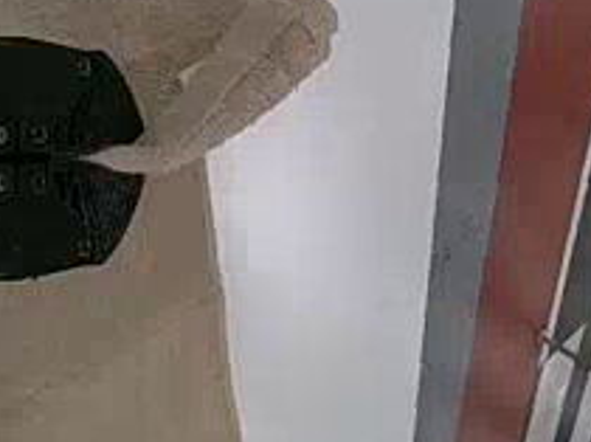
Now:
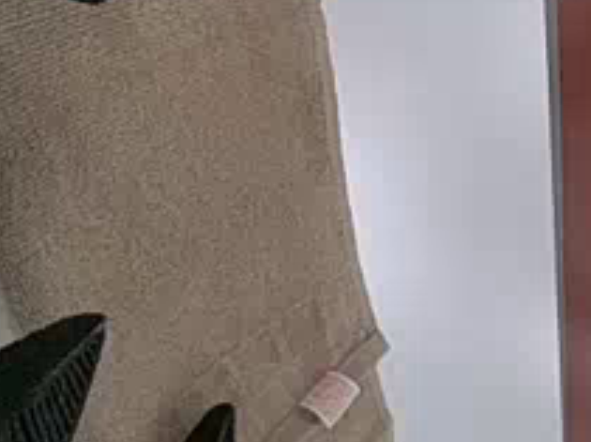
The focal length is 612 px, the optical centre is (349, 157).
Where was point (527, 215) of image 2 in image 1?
[402, 290]
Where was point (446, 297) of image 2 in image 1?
[313, 356]
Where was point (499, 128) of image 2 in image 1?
[384, 223]
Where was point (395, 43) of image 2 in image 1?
[293, 163]
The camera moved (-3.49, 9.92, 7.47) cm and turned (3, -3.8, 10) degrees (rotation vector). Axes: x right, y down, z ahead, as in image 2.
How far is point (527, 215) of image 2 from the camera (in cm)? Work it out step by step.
Match in image 1: (402, 290)
Lens distortion: small
Corrected for the turn = (402, 290) rotated by (-3, 3.8, -10) degrees = (470, 310)
Shift in y = 310 − 215 = 95 px
Pixels from centre = 310 − 157 = 153 px
Depth = (focal length × move down − pixels from centre × move ahead) ÷ shift = (612 × 9.92 − 153 × 7.47) ÷ 95 = (6071.04 − 1142.91) ÷ 95 = 4928.13 ÷ 95 = 51.9 cm
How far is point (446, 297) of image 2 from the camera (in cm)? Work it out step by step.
Match in image 1: (313, 356)
Lens distortion: small
Corrected for the turn = (313, 356) rotated by (-3, 3.8, -10) degrees = (392, 392)
Shift in y = 392 − 297 = 95 px
Pixels from centre = 392 − 157 = 235 px
Depth = (focal length × move down − pixels from centre × move ahead) ÷ shift = (612 × 9.92 − 235 × 7.47) ÷ 95 = (6071.04 − 1755.45) ÷ 95 = 4315.59 ÷ 95 = 45.4 cm
